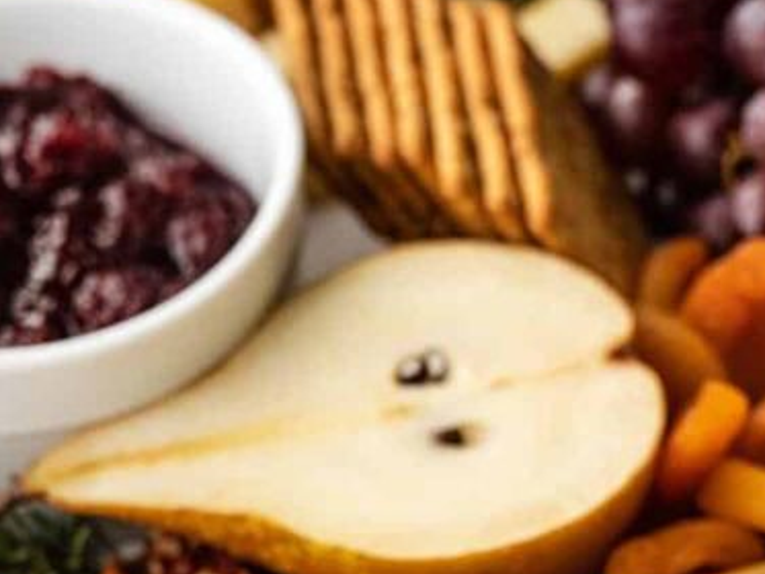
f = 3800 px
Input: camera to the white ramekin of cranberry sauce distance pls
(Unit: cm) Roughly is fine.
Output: 62
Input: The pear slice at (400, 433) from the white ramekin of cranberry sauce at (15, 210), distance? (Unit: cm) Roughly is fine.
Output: 8
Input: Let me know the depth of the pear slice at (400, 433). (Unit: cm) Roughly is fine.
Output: 60
